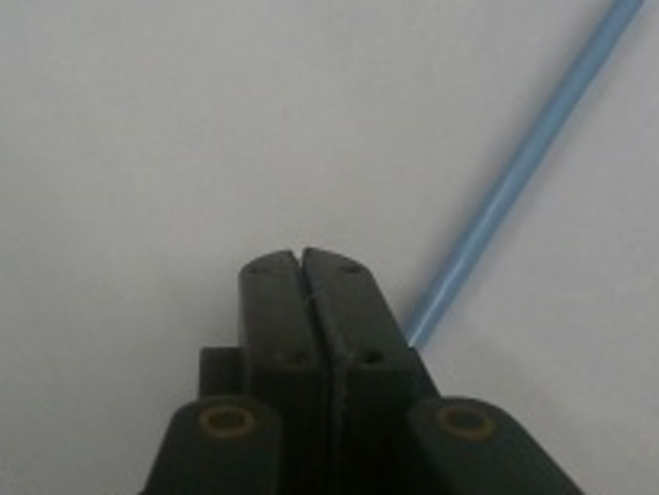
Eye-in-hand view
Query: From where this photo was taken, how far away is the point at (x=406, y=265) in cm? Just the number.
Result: 12.5
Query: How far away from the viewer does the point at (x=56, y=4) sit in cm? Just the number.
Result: 14.0
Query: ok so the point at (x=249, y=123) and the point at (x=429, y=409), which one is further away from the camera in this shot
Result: point at (x=249, y=123)
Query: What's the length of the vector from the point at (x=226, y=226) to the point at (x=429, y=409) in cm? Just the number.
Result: 6.3
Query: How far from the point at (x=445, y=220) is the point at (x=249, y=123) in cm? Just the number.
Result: 4.0
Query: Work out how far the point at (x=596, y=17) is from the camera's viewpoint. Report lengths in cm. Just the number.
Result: 14.2
